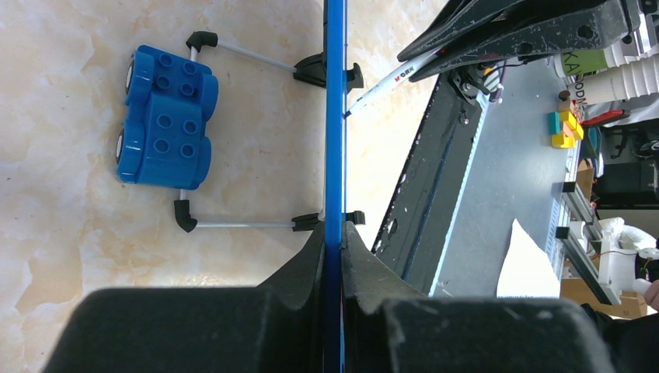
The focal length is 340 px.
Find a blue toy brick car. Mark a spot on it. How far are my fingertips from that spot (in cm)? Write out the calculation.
Where the fingertips would meet: at (334, 230), depth ≈ 14.9 cm
Blue toy brick car: at (172, 87), depth ≈ 23.2 cm
Ahead = object depth − fingertip depth = 23.2 − 14.9 = 8.3 cm
Right of the fingertips ≈ -11.3 cm
Down from the fingertips ≈ -8.8 cm
Total distance = √(ahead² + right² + down²) = √(8.3² + (-11.3)² + (-8.8)²) = 16.6 cm
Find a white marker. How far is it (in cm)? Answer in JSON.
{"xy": [401, 74], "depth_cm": 23.8}
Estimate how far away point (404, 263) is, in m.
0.419
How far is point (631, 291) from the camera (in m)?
0.885
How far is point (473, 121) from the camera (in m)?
0.549
